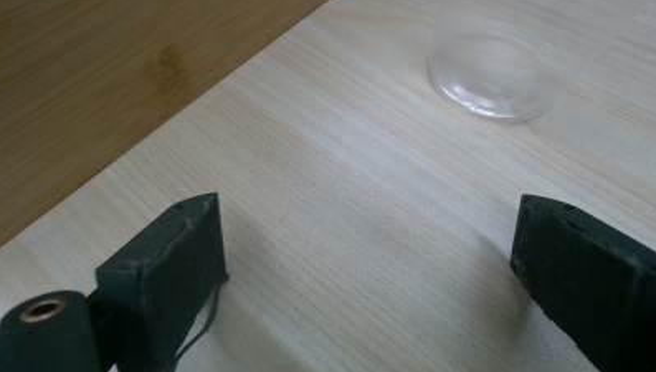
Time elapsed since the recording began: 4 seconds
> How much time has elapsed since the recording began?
The elapsed time since the recording began is 4 seconds.
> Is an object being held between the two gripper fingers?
No, the space between the two gripper fingers is empty.
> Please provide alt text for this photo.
Two dark gripper fingers are positioned above a pale wood-grain surface with a clear container nearby.
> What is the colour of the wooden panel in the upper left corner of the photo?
Brown
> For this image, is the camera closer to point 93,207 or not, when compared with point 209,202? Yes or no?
no
